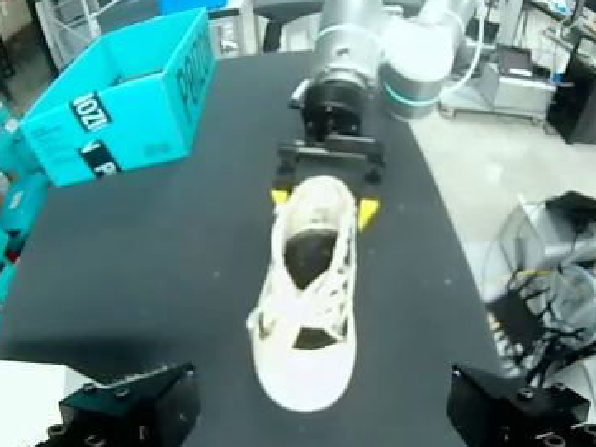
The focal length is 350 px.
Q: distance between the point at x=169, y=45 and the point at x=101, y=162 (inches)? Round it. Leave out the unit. 16
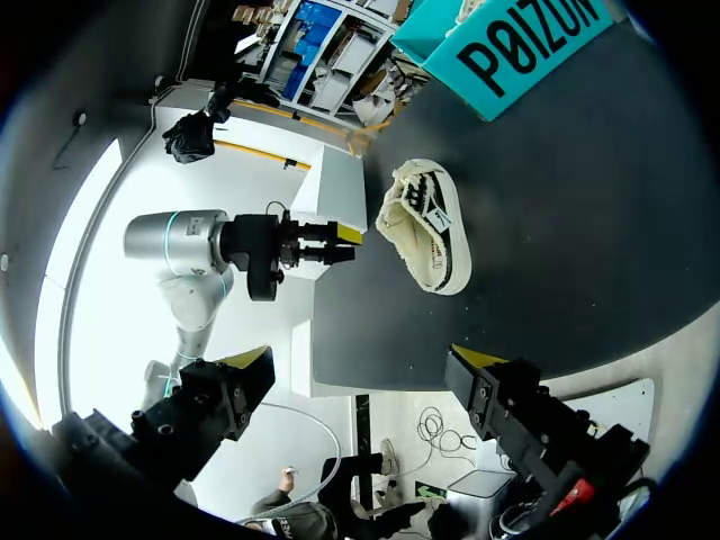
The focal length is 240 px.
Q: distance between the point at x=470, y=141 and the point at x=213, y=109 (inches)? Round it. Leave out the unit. 84
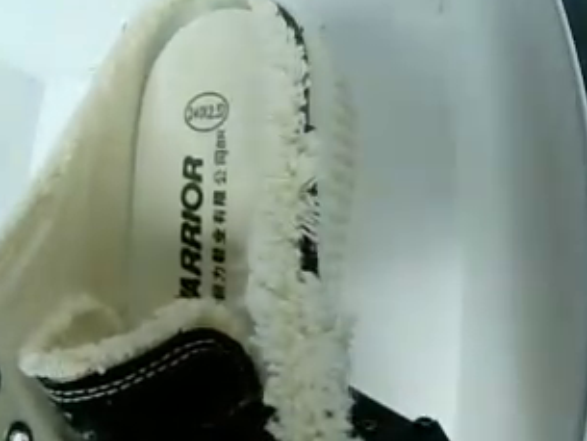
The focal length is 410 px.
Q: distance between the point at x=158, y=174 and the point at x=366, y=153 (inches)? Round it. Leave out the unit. 5
